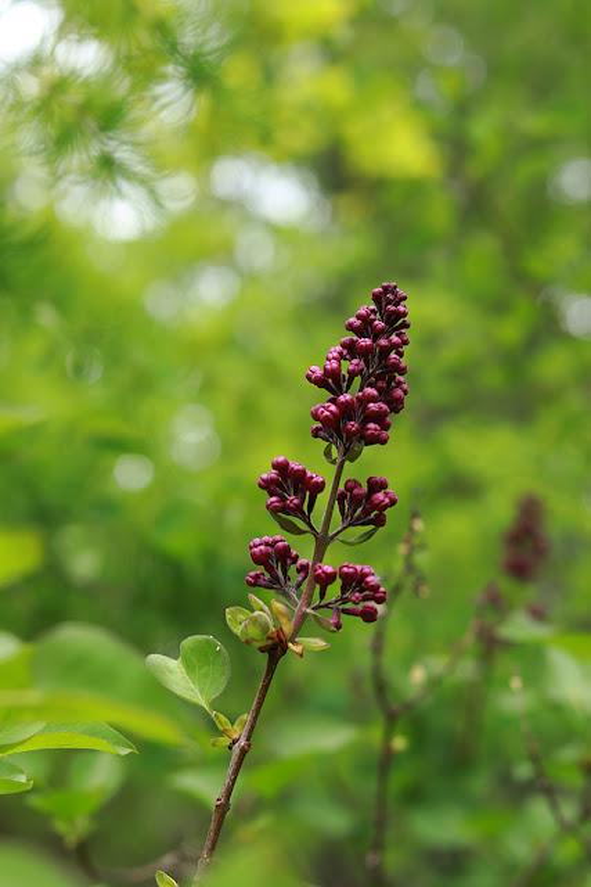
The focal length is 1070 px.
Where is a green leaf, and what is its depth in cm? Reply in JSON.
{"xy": [194, 670], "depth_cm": 33.7}
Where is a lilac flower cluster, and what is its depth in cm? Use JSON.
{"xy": [349, 435], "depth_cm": 33.8}
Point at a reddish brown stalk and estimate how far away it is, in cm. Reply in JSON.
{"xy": [263, 686], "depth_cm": 30.2}
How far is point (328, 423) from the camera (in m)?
0.343
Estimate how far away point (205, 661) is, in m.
0.338
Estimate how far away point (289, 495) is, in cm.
35.3
